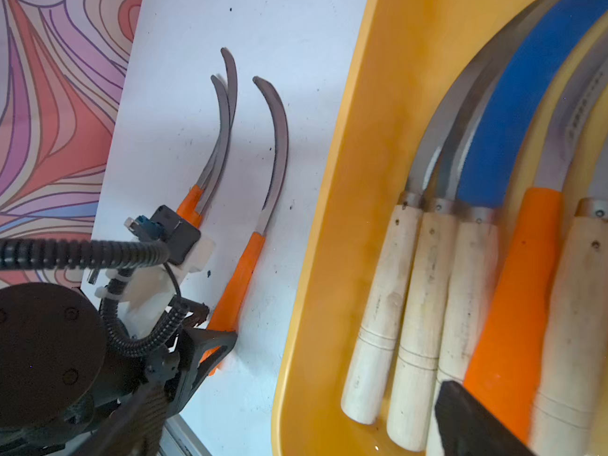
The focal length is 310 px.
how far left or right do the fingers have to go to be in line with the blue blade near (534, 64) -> right by 5.1 in
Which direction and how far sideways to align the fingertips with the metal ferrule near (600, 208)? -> right by 5.3 in
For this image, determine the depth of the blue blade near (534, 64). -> 7.0 in
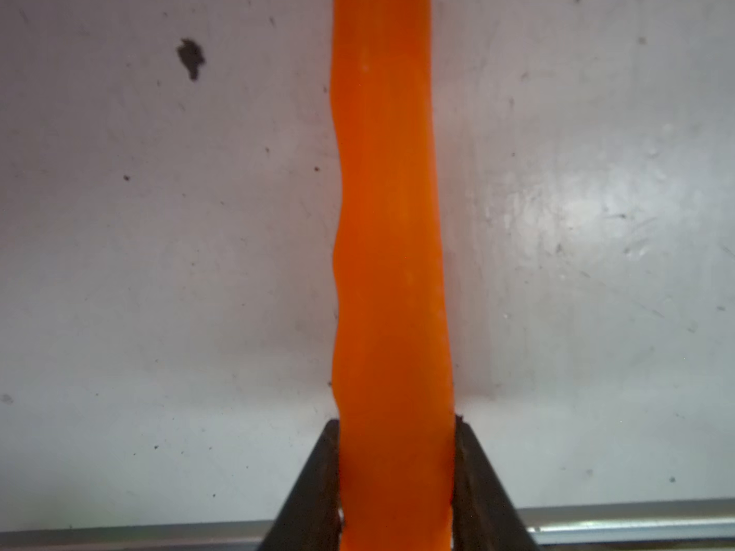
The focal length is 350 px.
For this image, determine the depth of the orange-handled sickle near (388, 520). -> 3.1 in
